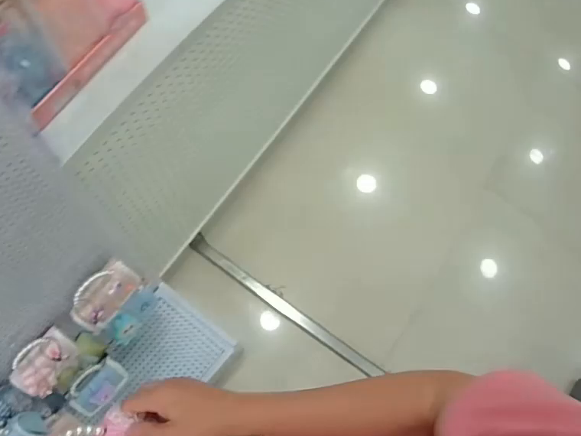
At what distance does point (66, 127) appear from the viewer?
0.710 metres

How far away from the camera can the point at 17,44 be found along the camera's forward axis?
55.4 cm

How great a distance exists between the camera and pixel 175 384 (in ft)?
1.432

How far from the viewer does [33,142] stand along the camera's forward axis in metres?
0.585

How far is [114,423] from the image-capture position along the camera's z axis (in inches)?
17.97

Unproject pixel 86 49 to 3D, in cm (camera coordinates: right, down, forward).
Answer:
(-32.7, -28.1, 68.3)

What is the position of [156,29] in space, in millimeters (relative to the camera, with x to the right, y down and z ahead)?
(-236, -351, 791)

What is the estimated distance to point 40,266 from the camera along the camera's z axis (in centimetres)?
75.7

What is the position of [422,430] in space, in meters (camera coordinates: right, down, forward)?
(0.132, 0.196, 0.398)

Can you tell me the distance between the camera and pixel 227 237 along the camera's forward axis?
173.5cm

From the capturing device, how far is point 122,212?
981mm

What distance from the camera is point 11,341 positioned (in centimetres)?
77.3
